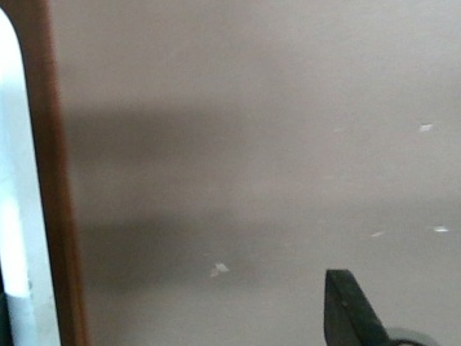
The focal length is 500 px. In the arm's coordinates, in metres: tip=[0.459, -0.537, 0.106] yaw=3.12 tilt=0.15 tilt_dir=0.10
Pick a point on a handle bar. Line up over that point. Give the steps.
Handle bar: pixel (13, 220)
Spot straight below the gripper: (222, 196)
Error right in the picture ≈ -0.033 m
Error up in the picture ≈ 0.037 m, after correcting for the viewing angle (in raw pixels, the point is below the landing spot)
Picture right, in the arm's axes = (cos(yaw), sin(yaw)) = (cos(3.12), sin(3.12)) = (-1.000, 0.022)
Picture up, in the arm's axes = (-sin(yaw), cos(yaw)) = (-0.022, -1.000)
Move = error right × picture right + error up × picture up = -0.033 × (-1.000, 0.022) + 0.037 × (-0.022, -1.000) = (0.032, -0.038) m
Target = tip + move = (0.459, -0.537) + (0.032, -0.038) = (0.491, -0.575) m
Length of the move = √(0.032² + (-0.038)²) = 0.050 m
Lined up before the move (within 0.02 m)? 0.050 ≥ 0.02, so no
